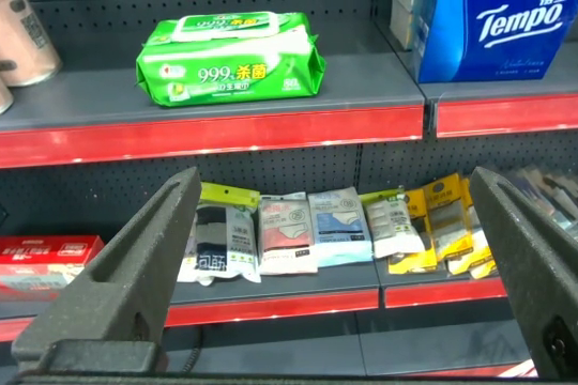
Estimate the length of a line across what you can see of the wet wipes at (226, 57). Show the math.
Real span ~ 18.8 cm
Edge pixels: (136, 64), (318, 51)
Apparent span = sqrt((318 - 136)**2 + (64 - 51)**2) = 182 px
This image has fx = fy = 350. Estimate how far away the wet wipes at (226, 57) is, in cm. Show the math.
Distance from the camera = focal length * real span / apparent span = 350 * 18.8 / 182 = 36.2 cm
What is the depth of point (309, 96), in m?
0.40
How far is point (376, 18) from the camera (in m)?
0.61
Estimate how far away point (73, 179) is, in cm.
77.7
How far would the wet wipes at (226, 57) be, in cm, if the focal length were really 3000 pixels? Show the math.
Distance from the camera = focal length * real span / apparent span = 3000 * 18.8 / 182 = 309.9 cm
